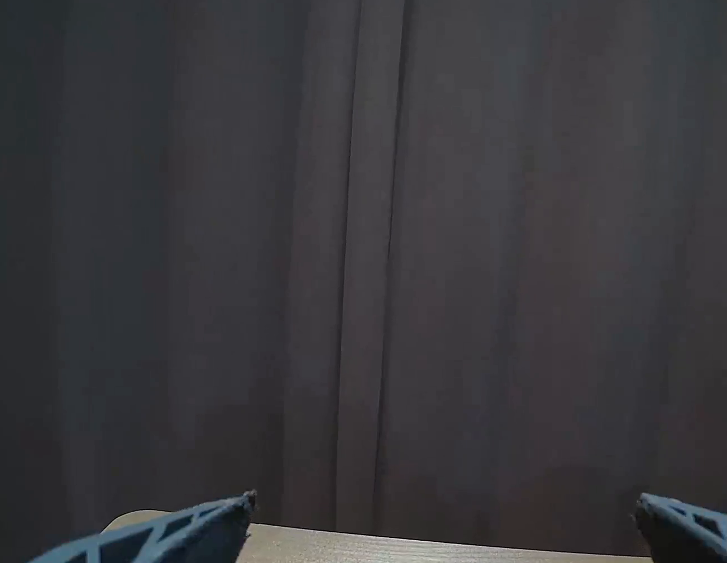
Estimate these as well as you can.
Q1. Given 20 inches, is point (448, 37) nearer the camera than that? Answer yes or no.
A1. no

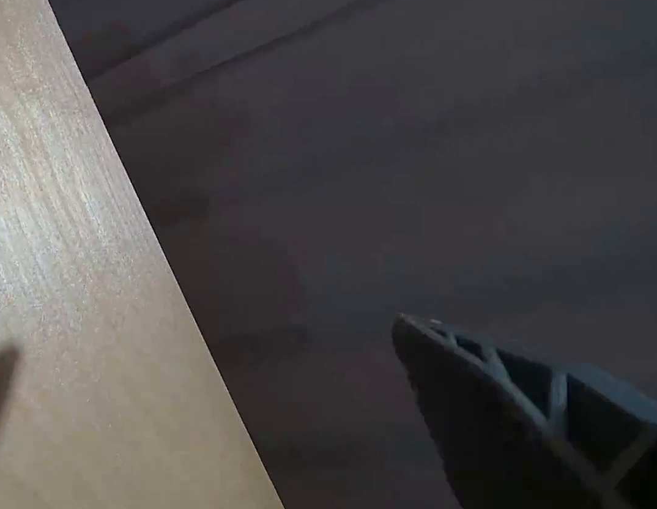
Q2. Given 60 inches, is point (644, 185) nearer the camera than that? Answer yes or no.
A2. yes

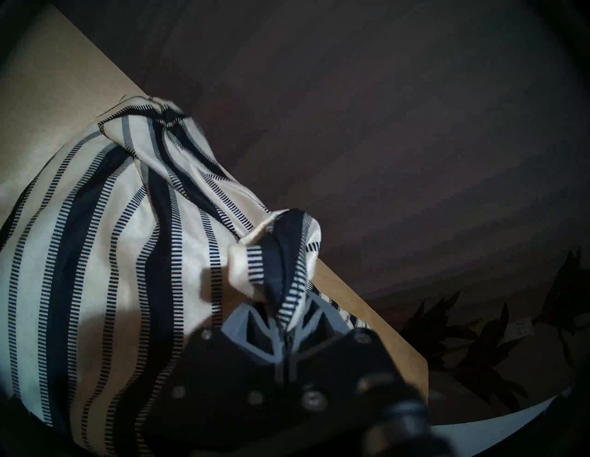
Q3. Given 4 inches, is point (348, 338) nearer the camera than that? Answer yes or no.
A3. yes

